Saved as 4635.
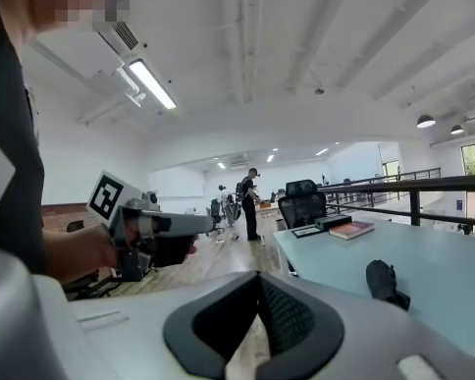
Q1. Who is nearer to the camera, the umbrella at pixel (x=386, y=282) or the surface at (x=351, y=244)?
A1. The umbrella at pixel (x=386, y=282)

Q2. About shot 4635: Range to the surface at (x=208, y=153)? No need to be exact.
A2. 3.6 m

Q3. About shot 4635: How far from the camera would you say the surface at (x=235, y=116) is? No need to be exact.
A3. 3.5 m

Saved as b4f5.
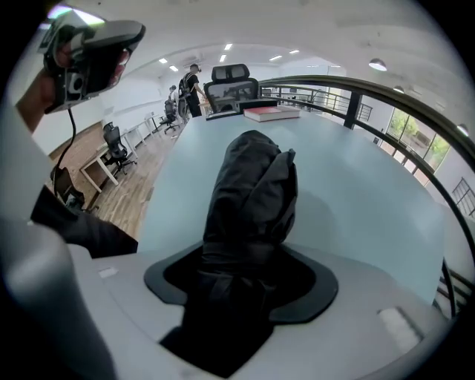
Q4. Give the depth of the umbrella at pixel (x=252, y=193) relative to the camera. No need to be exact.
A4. 0.1 m

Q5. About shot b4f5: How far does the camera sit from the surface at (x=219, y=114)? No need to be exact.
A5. 0.6 m

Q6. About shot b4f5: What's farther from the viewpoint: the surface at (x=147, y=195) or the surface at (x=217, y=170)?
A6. The surface at (x=147, y=195)

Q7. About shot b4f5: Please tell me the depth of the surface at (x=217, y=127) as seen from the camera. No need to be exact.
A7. 0.4 m

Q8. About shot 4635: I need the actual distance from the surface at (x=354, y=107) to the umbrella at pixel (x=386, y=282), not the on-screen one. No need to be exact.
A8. 4.9 m

